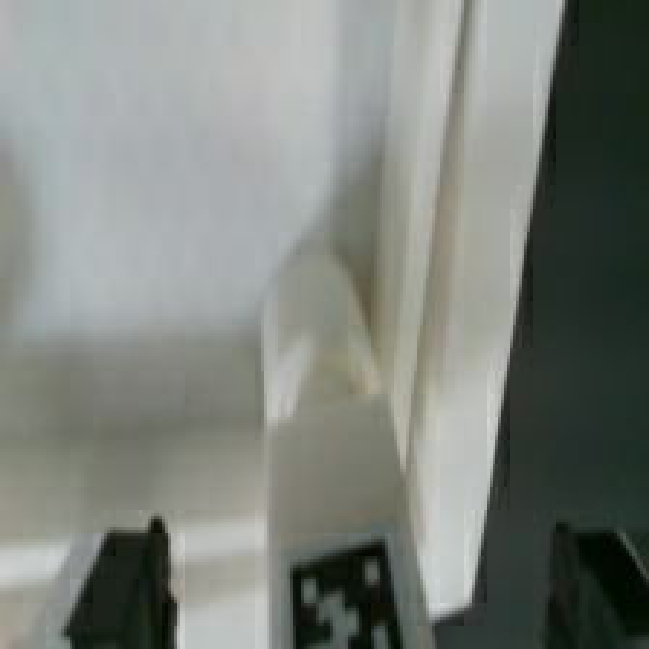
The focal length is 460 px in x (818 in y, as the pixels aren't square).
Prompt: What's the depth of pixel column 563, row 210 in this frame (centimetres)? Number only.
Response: 15.5

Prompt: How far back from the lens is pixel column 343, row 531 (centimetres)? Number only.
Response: 9.4

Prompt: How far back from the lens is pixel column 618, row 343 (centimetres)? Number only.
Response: 18.1

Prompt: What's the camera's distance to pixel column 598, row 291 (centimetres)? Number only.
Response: 17.0

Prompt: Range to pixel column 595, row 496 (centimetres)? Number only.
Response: 21.4

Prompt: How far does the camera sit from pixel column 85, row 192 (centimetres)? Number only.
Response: 12.3

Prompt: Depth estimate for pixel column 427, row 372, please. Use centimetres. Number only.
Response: 13.5

